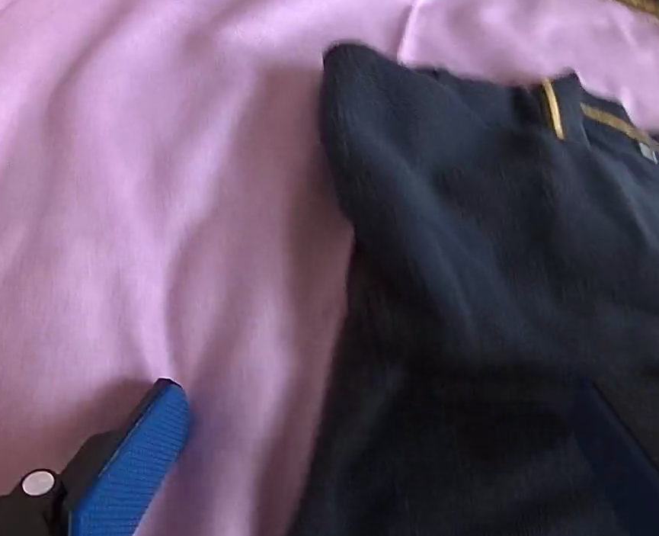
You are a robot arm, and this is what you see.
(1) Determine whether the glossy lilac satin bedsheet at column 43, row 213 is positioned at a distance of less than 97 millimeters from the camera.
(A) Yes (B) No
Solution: (B) No
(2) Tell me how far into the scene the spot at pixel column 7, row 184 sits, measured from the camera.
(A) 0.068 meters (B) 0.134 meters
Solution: (B) 0.134 meters
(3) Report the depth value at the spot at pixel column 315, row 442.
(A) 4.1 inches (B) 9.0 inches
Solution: (A) 4.1 inches
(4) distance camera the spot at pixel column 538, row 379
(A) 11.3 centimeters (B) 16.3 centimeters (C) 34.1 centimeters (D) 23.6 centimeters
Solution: (A) 11.3 centimeters
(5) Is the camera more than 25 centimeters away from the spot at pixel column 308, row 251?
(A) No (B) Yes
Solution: (A) No
